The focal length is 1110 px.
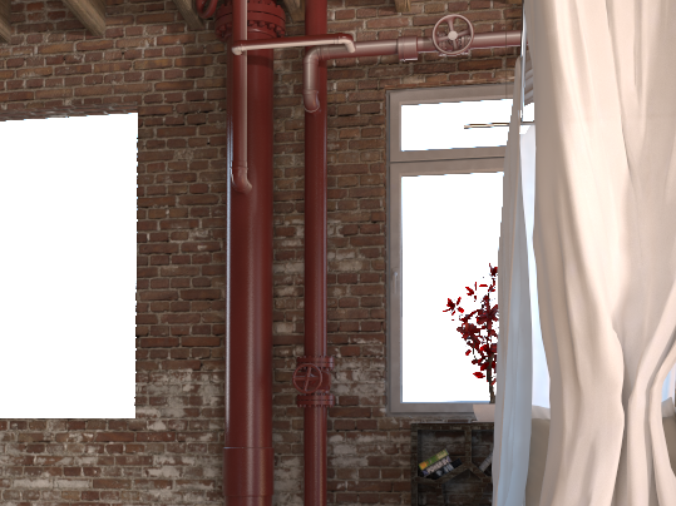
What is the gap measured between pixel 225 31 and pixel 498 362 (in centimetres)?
260

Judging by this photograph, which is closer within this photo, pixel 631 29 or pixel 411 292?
pixel 631 29

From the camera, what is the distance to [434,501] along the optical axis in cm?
580

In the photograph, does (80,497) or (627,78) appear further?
(80,497)

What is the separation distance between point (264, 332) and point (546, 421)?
6.23 ft

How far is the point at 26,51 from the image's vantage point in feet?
21.5

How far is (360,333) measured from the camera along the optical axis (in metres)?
6.01

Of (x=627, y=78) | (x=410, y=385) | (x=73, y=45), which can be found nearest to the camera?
(x=627, y=78)

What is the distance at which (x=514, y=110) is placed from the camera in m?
4.00

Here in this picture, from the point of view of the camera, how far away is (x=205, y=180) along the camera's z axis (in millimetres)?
6275

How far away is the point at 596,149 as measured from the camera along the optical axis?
2.43m

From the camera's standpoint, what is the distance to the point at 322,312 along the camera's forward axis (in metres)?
5.82

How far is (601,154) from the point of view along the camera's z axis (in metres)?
2.44

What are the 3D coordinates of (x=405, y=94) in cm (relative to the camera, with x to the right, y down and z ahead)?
(36, -86, 625)

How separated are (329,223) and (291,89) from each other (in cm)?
79

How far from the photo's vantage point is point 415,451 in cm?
556

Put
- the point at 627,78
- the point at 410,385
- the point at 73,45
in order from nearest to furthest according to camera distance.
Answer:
1. the point at 627,78
2. the point at 410,385
3. the point at 73,45

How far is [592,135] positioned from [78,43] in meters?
4.68

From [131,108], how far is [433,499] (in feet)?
9.37

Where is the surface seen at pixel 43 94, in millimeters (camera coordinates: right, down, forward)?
(-1722, -918, 6511)

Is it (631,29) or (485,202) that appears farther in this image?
(485,202)

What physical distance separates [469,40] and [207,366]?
2.20 meters

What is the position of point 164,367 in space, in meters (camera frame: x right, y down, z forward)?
(-0.97, 0.64, 6.14)
